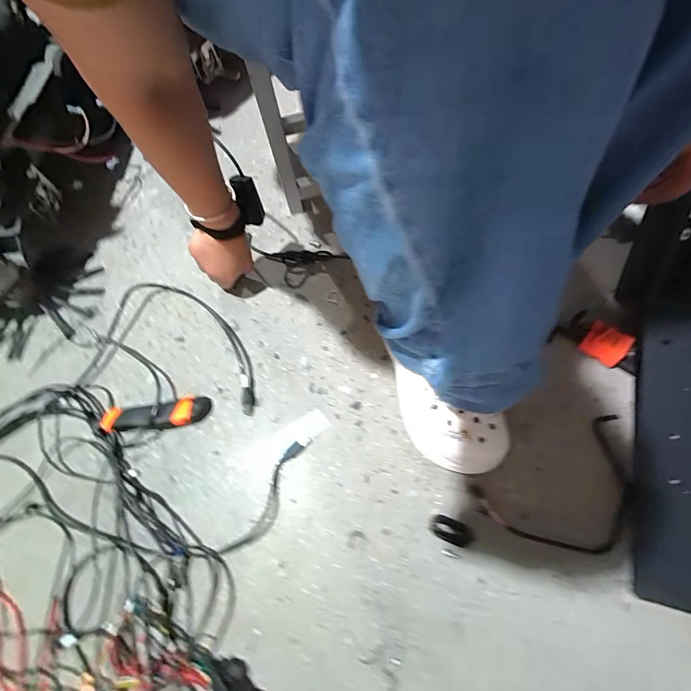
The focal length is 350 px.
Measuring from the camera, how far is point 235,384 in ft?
1.731

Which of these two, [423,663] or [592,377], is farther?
[592,377]

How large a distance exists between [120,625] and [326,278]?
0.520 metres

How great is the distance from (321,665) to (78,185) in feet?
3.056

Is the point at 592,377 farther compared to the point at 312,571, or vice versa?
the point at 592,377

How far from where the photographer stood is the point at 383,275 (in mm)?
255

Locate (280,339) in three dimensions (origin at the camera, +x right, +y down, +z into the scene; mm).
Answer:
(-103, -10, 550)

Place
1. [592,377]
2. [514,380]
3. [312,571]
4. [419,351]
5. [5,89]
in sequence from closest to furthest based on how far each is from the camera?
1. [514,380]
2. [419,351]
3. [312,571]
4. [592,377]
5. [5,89]

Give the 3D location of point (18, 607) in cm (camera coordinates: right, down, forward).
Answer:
(-38.1, 30.4, 41.1)

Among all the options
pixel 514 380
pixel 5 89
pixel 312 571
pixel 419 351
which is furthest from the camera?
pixel 5 89

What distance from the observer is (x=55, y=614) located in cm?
41.3

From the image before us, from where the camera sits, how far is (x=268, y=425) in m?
0.497

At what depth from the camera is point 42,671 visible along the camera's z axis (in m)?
0.388

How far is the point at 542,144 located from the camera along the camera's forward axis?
164 mm

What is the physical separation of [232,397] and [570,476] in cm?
46.6

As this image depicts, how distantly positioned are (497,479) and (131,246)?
71.7 cm

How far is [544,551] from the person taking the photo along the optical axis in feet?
1.330

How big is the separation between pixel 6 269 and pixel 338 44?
2.116 ft

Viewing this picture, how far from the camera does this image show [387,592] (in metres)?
0.403

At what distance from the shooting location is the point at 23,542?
444mm

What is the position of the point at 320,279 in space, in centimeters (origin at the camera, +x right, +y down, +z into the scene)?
(-4.3, -11.2, 59.0)

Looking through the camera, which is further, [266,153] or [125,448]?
[266,153]

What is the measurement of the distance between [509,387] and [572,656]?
0.314m
